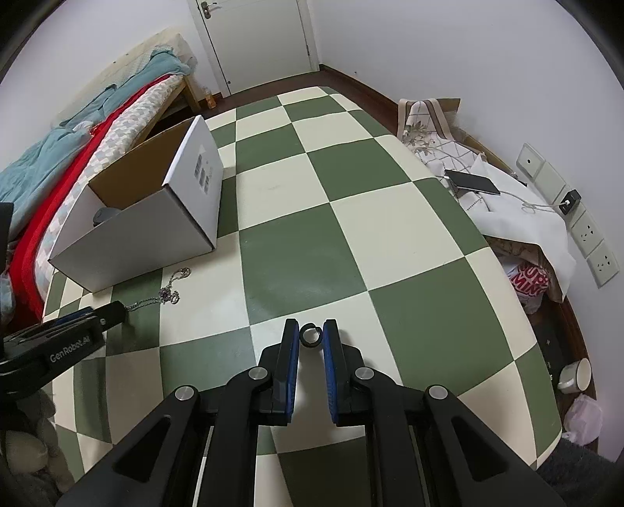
### What's the distance between the surface at (162, 321) and the surface at (416, 351)?
A: 34.1 centimetres
B: 126.0 centimetres
C: 65.5 centimetres
D: 17.7 centimetres
D

### I'd like to know which is nearer the camera: the surface at (119, 201) or the surface at (333, 318).
A: the surface at (119, 201)
B: the surface at (333, 318)
B

### Camera distance of the surface at (461, 394)?
A: 4.6 centimetres
B: 10.2 centimetres
C: 6.8 centimetres
B

### Given 40 centimetres, is the surface at (162, 321) nearer the camera than that?
A: No
B: Yes
B

### Next, the distance between the surface at (247, 107) and the surface at (424, 250).
A: 36.9 centimetres
B: 107.1 centimetres
C: 21.6 centimetres
D: 62.8 centimetres
A

